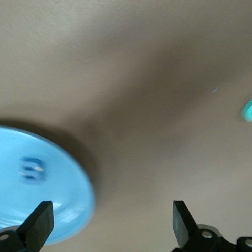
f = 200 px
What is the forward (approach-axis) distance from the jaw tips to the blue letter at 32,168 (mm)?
82 mm
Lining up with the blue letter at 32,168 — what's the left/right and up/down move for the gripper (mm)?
left 104 mm / up 7 mm
